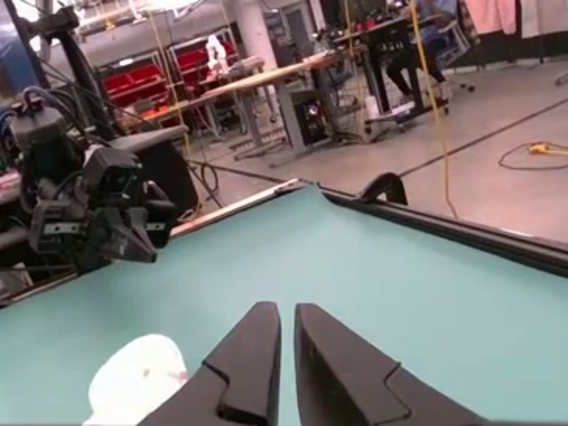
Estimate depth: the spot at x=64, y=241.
524 millimetres

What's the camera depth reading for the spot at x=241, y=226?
791 millimetres

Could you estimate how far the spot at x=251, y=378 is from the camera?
68 millimetres

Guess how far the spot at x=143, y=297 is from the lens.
617 millimetres

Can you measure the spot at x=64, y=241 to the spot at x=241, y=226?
317 millimetres

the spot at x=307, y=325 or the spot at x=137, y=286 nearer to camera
The spot at x=307, y=325

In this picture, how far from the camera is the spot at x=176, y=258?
729 millimetres

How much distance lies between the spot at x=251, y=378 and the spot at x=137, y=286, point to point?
635 millimetres

